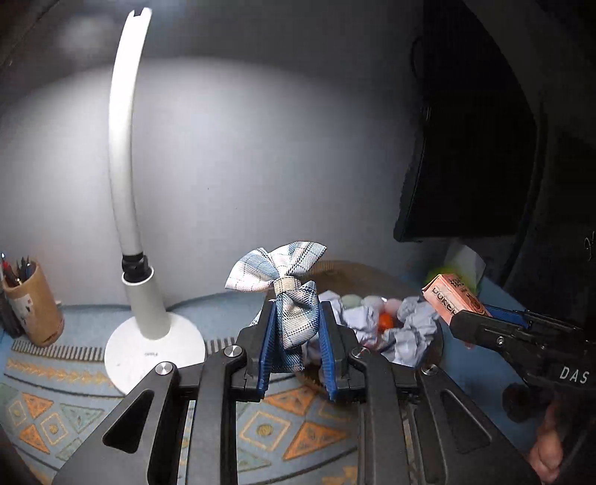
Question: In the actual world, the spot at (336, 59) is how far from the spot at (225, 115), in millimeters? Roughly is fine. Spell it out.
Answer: One hundred ninety-one millimetres.

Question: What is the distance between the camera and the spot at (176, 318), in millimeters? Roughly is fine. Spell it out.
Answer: Three hundred eight millimetres.

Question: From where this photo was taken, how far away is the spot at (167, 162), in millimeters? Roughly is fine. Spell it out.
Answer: Two hundred forty-nine millimetres.

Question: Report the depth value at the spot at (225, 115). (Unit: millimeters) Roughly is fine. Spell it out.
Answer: Two hundred fifty millimetres.

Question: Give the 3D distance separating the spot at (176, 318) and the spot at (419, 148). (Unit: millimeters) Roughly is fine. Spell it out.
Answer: Four hundred thirty-seven millimetres.

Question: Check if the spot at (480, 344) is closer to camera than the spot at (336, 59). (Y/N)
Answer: Y.

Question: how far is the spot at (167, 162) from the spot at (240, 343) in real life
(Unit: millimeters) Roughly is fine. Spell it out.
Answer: Two hundred sixty-four millimetres.

